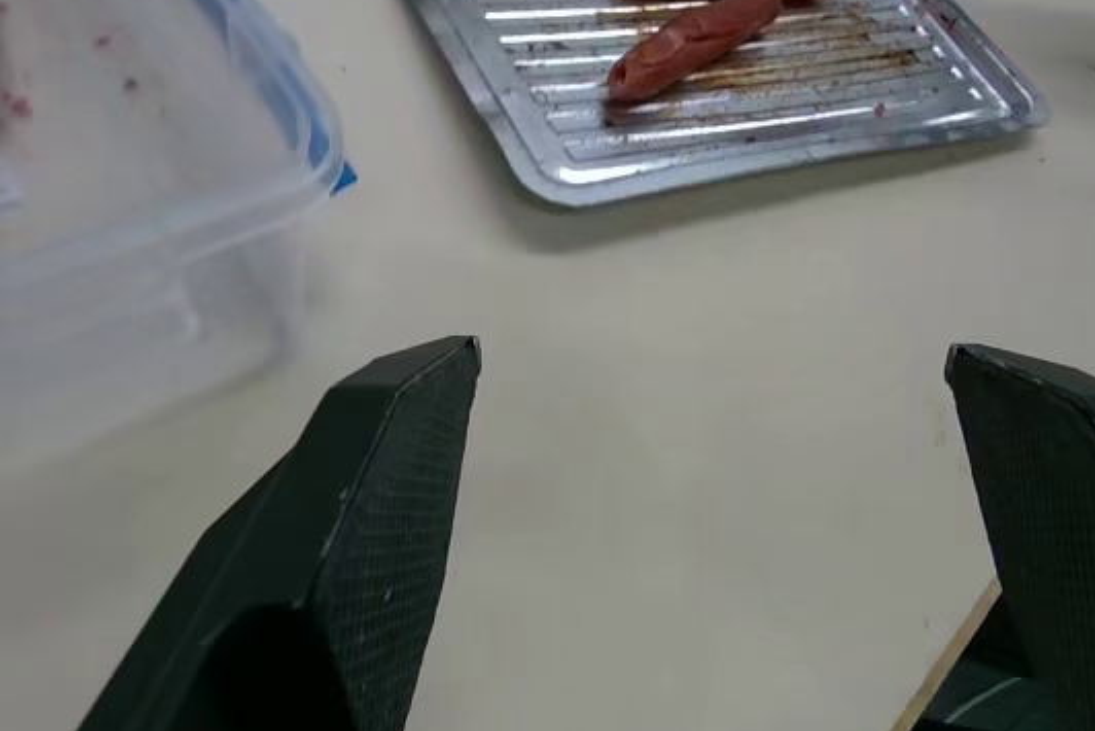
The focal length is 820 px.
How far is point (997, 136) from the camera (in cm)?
29.7
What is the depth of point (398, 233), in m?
0.205
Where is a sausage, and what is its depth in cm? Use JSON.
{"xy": [702, 36], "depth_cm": 25.9}
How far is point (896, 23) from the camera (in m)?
0.321
